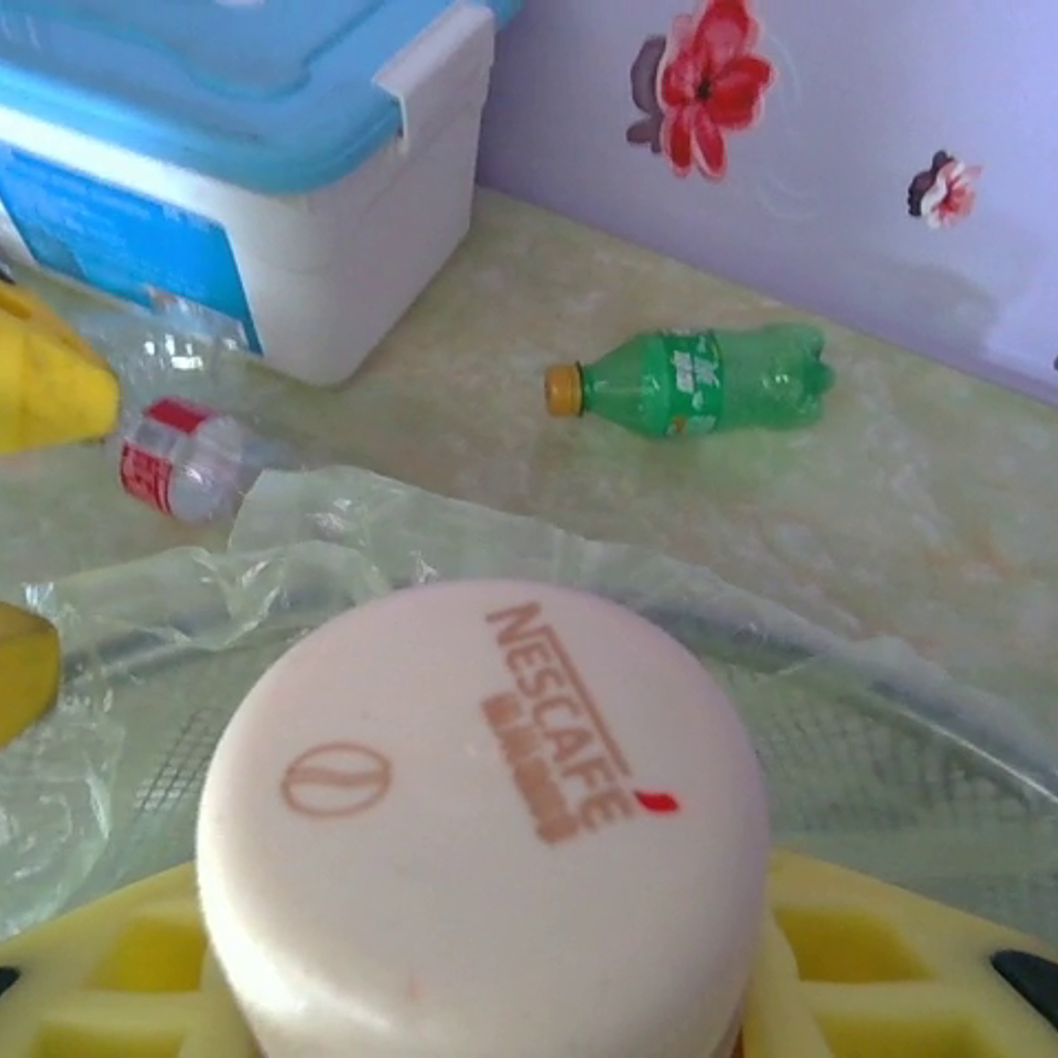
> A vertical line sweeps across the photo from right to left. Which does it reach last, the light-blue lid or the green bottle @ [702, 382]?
the light-blue lid
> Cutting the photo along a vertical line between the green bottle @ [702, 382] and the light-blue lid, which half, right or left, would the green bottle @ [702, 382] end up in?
right
